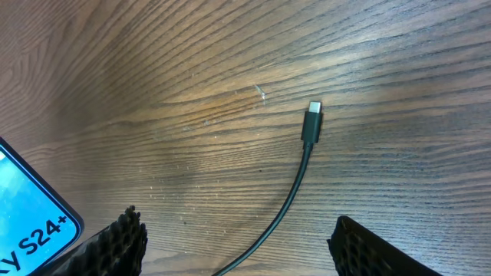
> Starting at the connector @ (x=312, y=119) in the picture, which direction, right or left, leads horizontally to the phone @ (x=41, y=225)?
Left
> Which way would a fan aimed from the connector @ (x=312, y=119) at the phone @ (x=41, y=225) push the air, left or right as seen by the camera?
Left
